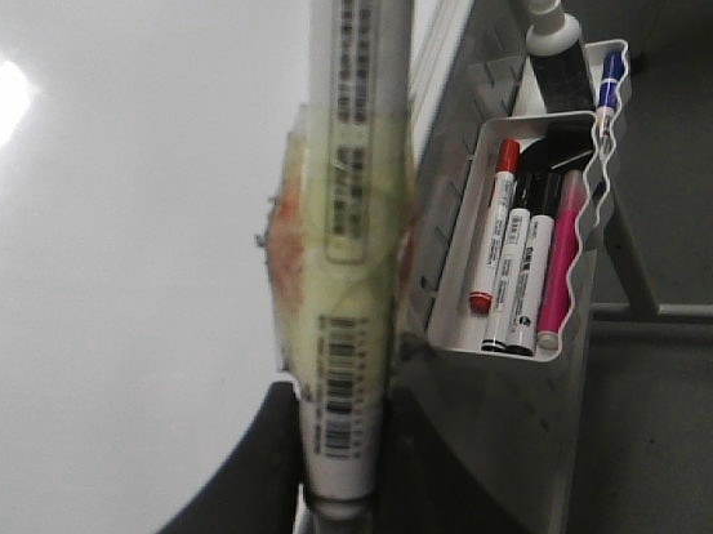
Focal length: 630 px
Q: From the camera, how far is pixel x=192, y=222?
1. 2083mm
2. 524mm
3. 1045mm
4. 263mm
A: 4. 263mm
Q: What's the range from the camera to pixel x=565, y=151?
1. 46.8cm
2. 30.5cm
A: 1. 46.8cm
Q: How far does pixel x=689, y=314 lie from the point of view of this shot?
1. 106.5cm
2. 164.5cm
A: 1. 106.5cm
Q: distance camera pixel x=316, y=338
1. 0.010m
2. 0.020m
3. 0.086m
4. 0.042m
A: 3. 0.086m
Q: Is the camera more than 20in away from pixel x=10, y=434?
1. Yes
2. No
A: 2. No
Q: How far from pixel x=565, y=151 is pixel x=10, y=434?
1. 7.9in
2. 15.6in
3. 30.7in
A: 2. 15.6in
